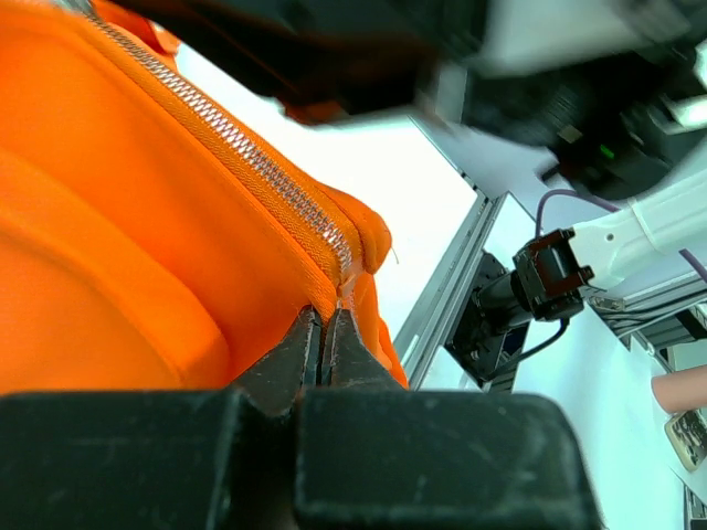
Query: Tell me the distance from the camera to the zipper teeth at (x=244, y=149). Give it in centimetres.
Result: ~15 cm
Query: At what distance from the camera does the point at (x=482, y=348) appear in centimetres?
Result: ~52 cm
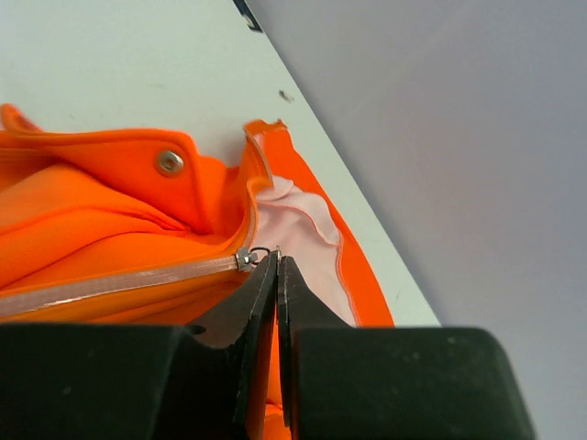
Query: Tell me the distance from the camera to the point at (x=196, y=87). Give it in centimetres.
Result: ~49 cm
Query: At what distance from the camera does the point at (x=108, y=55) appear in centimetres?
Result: ~42 cm
